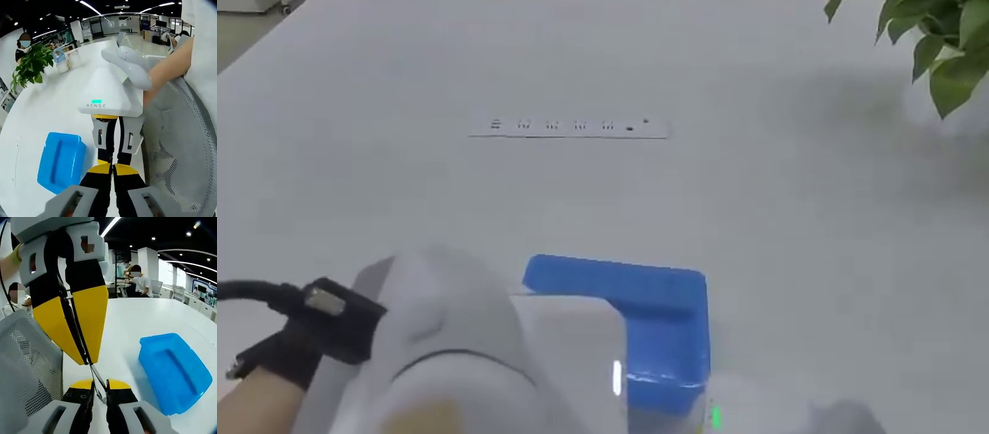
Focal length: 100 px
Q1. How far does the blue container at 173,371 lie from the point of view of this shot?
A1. 0.164 meters

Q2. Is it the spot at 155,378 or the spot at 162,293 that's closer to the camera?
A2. the spot at 155,378

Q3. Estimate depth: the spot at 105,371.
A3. 0.180 meters

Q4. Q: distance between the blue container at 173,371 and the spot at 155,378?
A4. 0.074 meters

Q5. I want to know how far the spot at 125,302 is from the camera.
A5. 0.613 meters

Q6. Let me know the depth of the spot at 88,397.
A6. 0.056 meters

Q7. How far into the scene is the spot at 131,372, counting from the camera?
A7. 0.177 meters

